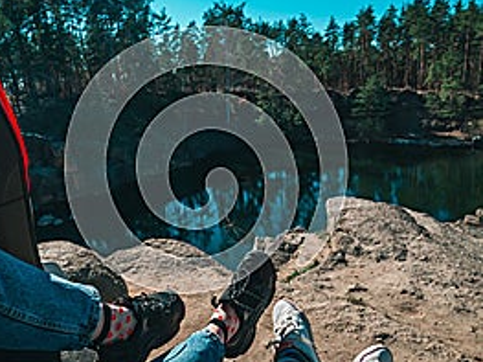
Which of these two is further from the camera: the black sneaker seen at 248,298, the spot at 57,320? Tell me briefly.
The black sneaker seen at 248,298 is deeper.
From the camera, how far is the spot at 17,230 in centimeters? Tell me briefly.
77.7 cm from the camera.
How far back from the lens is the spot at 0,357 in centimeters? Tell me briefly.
Depth: 76.2 cm.
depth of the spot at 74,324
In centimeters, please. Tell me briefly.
Roughly 74.6 cm.
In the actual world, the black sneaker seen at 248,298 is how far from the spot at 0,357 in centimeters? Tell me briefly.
I get 55.1 cm.
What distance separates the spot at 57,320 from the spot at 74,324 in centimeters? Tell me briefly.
Straight line: 3.4 cm.
